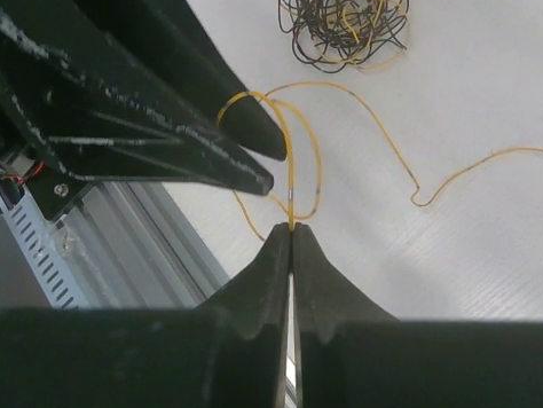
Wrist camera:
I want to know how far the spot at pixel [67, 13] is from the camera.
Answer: It's 12.1 cm away.
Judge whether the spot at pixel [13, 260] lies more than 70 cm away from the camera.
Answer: No
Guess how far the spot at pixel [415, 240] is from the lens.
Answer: It's about 33.8 cm away.
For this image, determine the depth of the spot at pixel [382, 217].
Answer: The spot at pixel [382, 217] sits about 34.9 cm away.
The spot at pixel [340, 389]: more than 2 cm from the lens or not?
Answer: Yes
